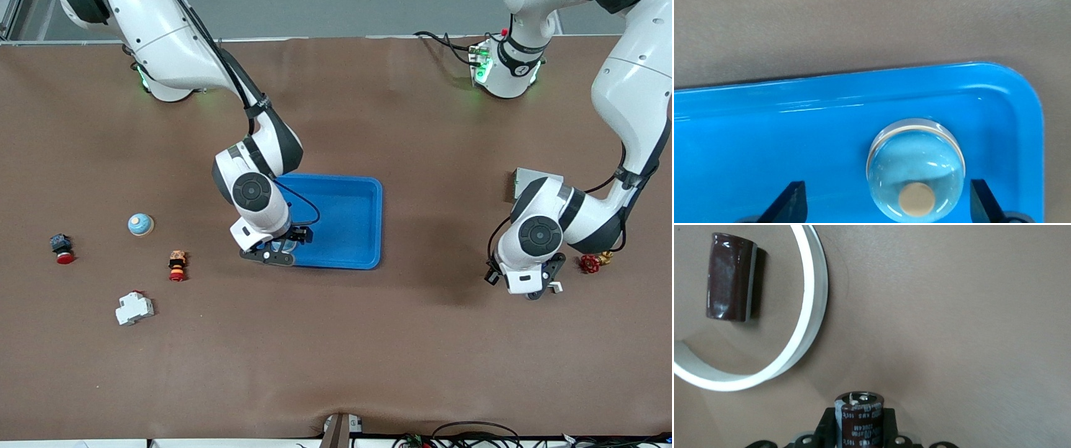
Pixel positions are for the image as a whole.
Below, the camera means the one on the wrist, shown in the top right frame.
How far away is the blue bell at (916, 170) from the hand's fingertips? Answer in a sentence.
The blue bell at (916, 170) is located 23 millimetres from the end effector's fingertips.

